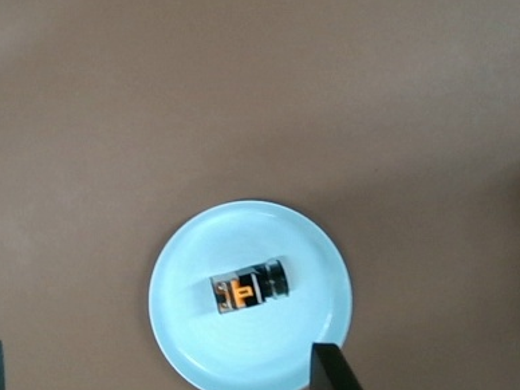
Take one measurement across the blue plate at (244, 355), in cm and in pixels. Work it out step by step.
Real size ≈ 18.5 cm
Edge pixels: (184, 376), (313, 223)
Size in pixels = √((313 − 184)² + (376 − 223)²) = 200 px
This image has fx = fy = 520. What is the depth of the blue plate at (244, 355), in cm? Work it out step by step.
Depth = focal length × real size / size in pixels = 520 × 18.5 / 200 = 48.1 cm
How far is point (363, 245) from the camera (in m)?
0.494
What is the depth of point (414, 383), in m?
0.493
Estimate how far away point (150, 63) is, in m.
0.497
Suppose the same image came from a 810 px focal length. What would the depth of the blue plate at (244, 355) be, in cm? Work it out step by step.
Depth = focal length × real size / size in pixels = 810 × 18.5 / 200 = 74.9 cm
